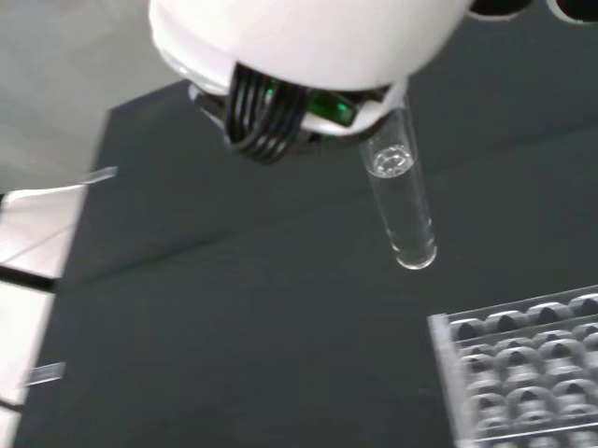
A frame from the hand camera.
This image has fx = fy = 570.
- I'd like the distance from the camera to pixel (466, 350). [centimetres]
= 41.8
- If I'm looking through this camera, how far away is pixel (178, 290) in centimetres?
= 57.3
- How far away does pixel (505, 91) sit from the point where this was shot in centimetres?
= 56.8
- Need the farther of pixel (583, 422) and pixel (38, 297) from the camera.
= pixel (38, 297)
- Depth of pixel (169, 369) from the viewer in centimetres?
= 51.5
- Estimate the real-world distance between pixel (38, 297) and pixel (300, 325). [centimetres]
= 48.1
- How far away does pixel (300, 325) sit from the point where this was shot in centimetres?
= 49.0
